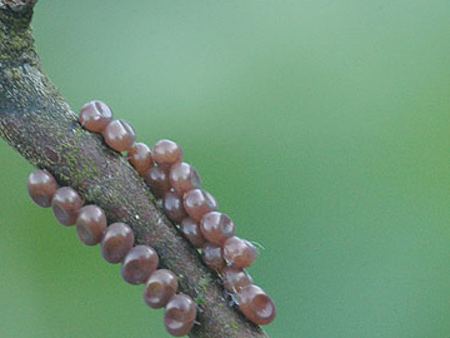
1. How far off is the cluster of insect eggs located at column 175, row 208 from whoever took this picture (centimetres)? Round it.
approx. 7 cm
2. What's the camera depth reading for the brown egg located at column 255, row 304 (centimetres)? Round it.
approx. 7 cm
